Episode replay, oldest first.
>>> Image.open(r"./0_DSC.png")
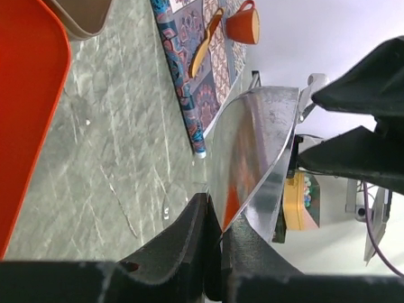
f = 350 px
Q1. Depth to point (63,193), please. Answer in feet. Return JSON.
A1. {"result_ft": 1}

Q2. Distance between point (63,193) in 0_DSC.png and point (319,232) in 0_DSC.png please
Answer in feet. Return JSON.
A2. {"result_ft": 4}

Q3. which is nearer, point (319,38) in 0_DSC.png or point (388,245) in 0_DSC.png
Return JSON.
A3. {"result": "point (319,38) in 0_DSC.png"}

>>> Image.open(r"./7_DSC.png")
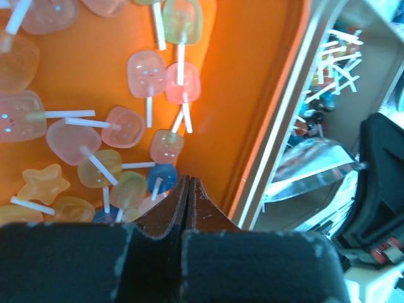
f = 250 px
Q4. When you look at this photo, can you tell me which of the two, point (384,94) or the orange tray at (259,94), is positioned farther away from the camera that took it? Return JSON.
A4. {"result": "point (384,94)"}

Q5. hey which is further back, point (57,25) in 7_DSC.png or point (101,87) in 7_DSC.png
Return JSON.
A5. {"result": "point (101,87) in 7_DSC.png"}

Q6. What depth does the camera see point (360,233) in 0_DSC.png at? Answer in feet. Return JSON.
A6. {"result_ft": 4}

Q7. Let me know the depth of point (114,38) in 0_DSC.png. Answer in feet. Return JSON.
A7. {"result_ft": 1}

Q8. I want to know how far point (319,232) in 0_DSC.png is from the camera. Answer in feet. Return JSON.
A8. {"result_ft": 4}

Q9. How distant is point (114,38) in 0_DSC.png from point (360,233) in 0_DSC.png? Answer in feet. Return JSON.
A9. {"result_ft": 4}

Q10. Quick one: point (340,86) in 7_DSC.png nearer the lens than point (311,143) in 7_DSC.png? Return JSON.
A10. {"result": false}

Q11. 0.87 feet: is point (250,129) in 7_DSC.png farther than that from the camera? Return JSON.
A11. {"result": false}

